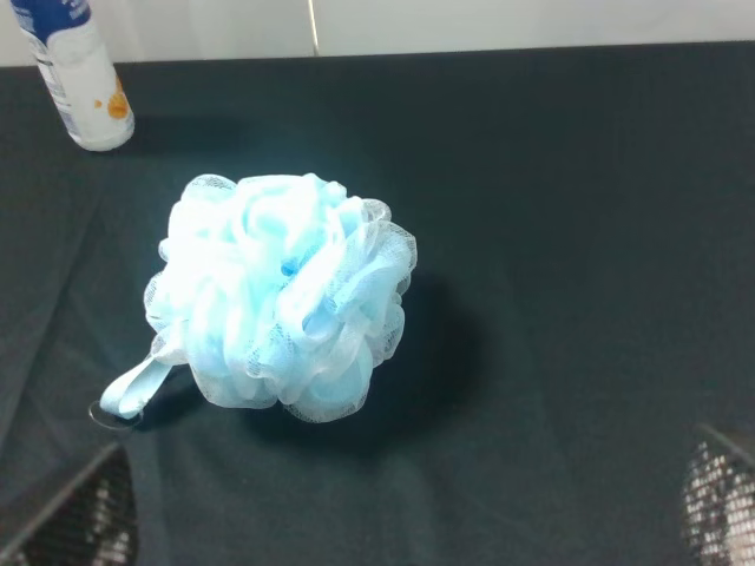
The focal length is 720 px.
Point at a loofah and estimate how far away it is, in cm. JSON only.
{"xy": [283, 309], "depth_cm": 36.2}
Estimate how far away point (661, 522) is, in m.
0.38
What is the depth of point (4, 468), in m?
0.41
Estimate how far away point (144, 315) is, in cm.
47.6
